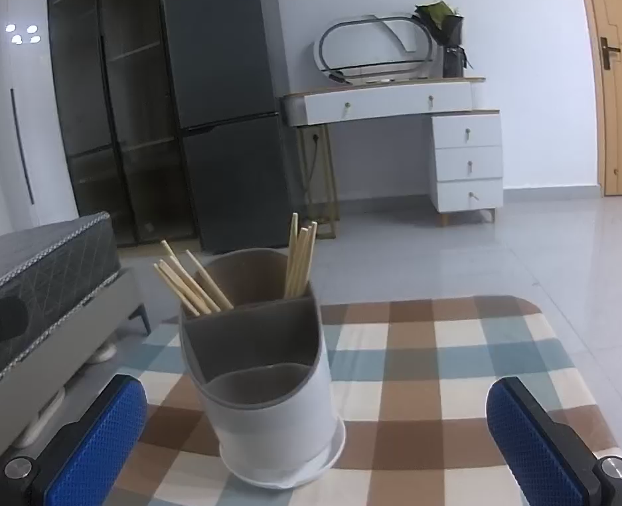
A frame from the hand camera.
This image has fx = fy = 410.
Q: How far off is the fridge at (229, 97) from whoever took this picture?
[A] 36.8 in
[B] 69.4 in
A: B
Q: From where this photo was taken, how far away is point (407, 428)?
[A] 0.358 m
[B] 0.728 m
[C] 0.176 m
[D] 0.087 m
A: A
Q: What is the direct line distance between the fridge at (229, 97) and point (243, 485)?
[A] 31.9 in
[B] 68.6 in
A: B
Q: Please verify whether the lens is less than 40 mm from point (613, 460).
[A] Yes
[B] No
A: B
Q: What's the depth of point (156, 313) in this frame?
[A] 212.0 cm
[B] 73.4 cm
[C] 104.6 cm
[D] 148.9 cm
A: D
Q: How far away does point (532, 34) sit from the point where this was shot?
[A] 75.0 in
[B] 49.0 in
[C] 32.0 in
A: A
